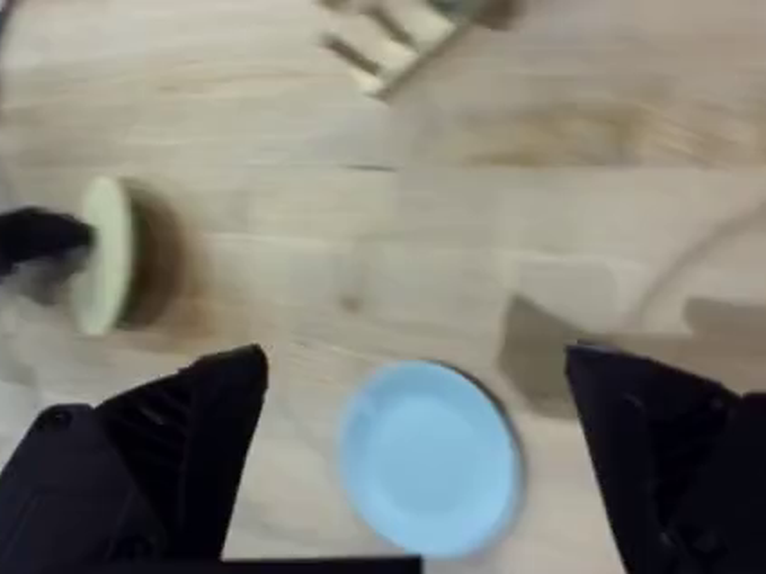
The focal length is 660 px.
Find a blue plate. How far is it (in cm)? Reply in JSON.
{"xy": [428, 456], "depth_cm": 39.3}
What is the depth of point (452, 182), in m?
0.382
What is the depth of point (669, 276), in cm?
33.4
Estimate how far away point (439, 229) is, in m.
0.387
